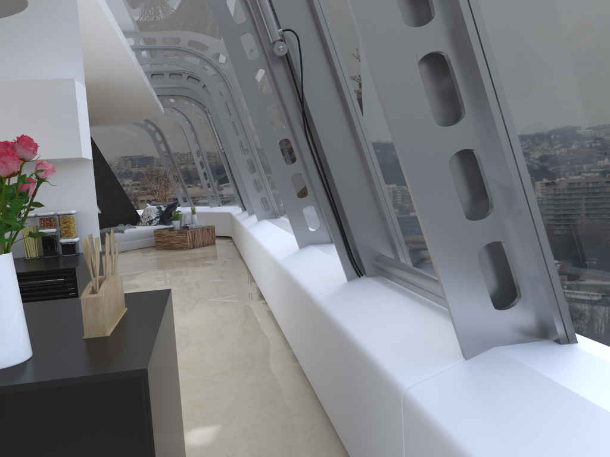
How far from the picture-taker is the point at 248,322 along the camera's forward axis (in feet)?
16.1

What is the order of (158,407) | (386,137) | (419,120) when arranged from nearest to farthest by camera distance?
1. (158,407)
2. (419,120)
3. (386,137)

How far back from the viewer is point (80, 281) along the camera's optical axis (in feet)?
10.4

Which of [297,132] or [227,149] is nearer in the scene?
[297,132]

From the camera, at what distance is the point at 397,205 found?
2.65 metres

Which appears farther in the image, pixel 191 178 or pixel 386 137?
pixel 191 178

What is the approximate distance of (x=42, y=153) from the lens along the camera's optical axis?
3436mm

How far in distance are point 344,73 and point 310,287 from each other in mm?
1241

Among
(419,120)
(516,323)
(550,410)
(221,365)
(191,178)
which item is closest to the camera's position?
(550,410)

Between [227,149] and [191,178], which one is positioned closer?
[227,149]

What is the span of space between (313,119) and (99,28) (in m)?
3.55

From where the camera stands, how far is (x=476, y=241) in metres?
1.60

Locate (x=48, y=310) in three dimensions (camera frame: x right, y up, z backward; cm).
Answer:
(-96, -31, -198)

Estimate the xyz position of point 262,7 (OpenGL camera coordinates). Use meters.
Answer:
(-0.21, 1.10, -2.62)

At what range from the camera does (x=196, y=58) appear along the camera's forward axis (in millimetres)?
7838

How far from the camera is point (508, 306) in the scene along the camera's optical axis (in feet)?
5.42

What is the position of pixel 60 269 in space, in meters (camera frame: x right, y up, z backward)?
(-1.42, -0.24, -3.07)

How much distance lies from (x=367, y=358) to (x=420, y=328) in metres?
0.23

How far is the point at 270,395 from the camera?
319 cm

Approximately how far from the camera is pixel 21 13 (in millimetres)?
3654

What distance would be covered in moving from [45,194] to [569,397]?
11.8 ft

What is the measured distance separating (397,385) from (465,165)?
72 centimetres

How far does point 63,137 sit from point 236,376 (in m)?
1.95
